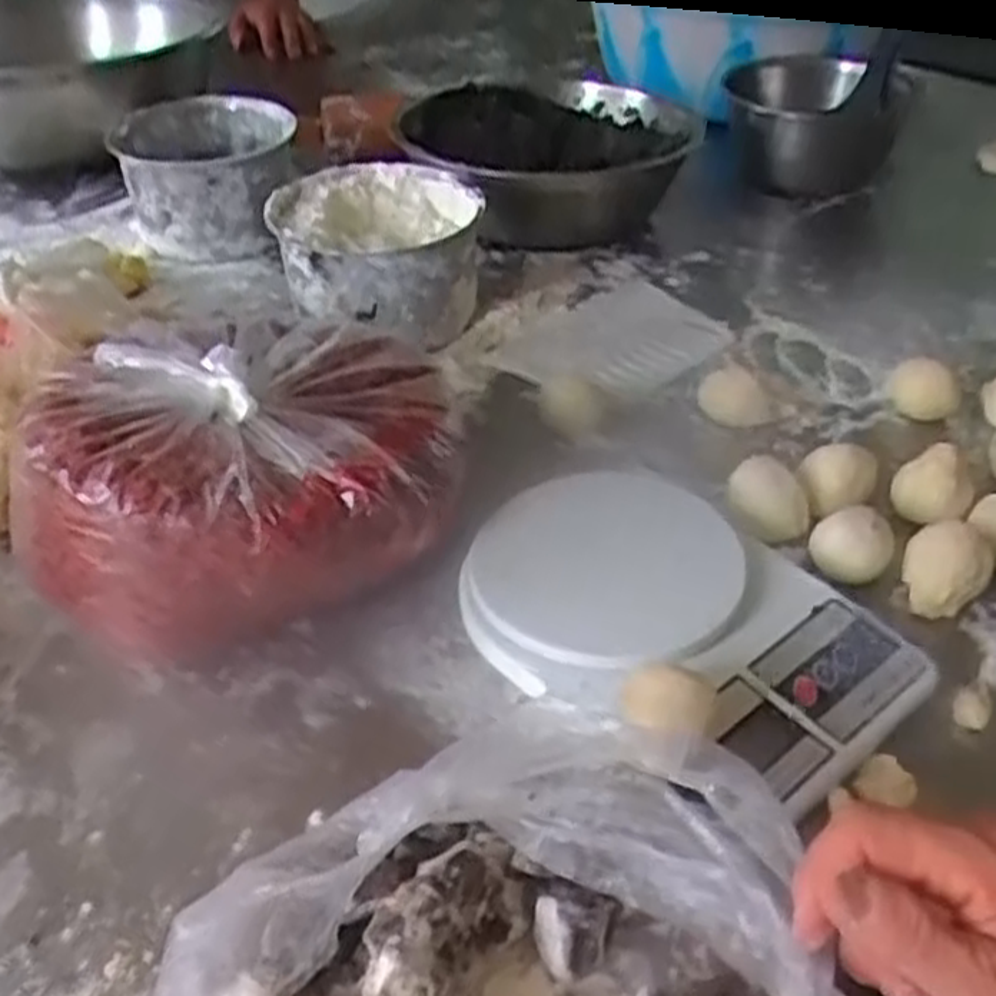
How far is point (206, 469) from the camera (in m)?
0.50
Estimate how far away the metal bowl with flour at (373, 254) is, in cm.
78.6
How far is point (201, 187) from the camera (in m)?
0.87
